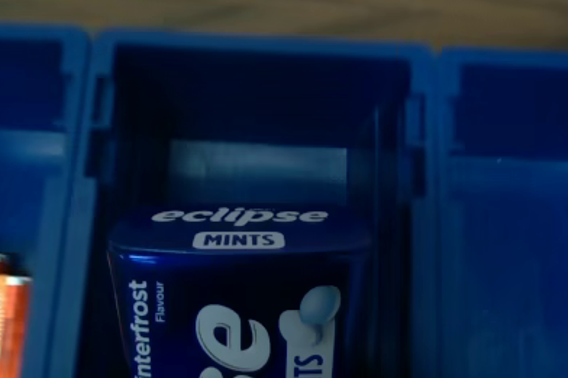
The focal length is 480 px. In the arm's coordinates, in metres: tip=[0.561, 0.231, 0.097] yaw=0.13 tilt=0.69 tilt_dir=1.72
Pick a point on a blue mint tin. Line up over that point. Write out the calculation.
Blue mint tin: pixel (234, 330)
Going straight down, the gripper lands at: (255, 350)
Error right in the image ≈ -0.002 m
Error up in the image ≈ 0.006 m
Image right, in the arm's axes = (cos(yaw), sin(yaw)) = (cos(0.13), sin(0.13)) = (0.992, 0.130)
Image up, in the arm's axes = (-sin(yaw), cos(yaw)) = (-0.130, 0.992)
Move = error right · image right + error up · image up = -0.002 · (0.992, 0.130) + 0.006 · (-0.130, 0.992) = (-0.003, 0.006) m
Target = tip + move = (0.561, 0.231) + (-0.003, 0.006) = (0.558, 0.237) m
Length of the move = √((-0.003)² + 0.006²) = 0.007 m
Lined up before the move (within 0.02 m)? 0.007 < 0.02, so yes
